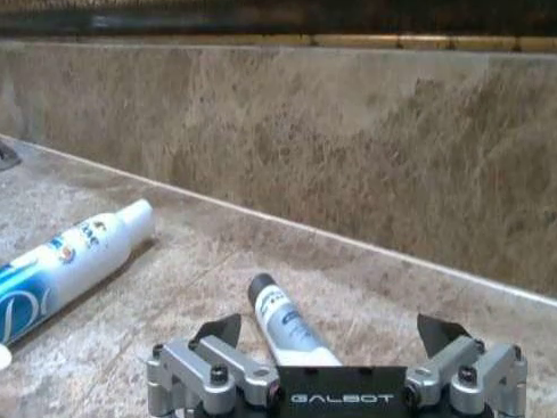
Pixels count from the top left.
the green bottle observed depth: not in frame
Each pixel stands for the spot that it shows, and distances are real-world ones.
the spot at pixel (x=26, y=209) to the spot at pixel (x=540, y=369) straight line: 0.508m
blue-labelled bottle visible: true
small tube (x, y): (x=281, y=322)
